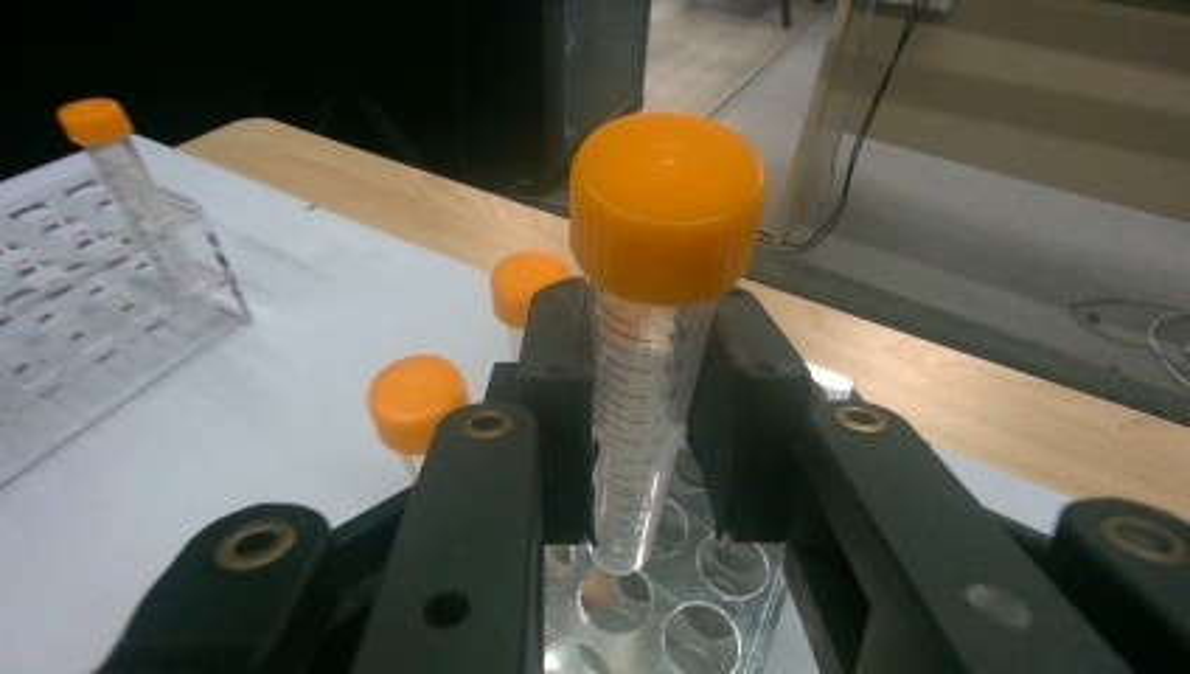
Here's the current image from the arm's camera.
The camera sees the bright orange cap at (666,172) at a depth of 5.6 centimeters.
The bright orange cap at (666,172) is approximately 1.7 centimeters in width.
